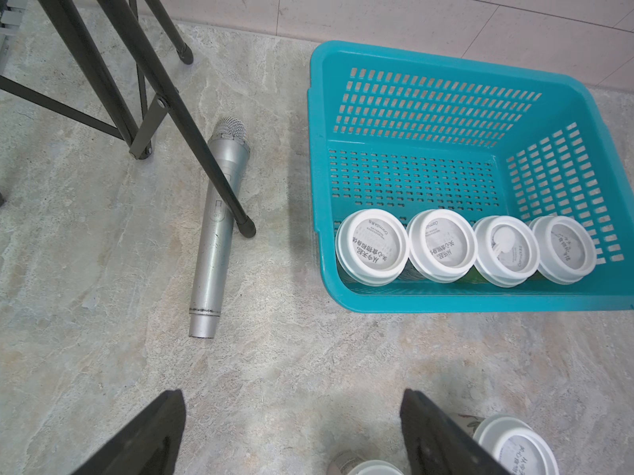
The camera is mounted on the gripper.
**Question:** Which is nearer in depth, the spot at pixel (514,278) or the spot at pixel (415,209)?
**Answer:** spot at pixel (514,278)

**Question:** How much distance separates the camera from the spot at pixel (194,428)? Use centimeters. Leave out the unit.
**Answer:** 23.9

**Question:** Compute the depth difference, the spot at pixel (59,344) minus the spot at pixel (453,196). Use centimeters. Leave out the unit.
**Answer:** -15.9

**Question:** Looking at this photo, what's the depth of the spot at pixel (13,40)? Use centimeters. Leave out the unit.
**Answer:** 31.4

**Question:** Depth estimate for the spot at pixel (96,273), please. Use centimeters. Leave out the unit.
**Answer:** 25.8

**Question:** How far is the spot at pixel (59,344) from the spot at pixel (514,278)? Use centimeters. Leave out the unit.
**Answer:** 44.8

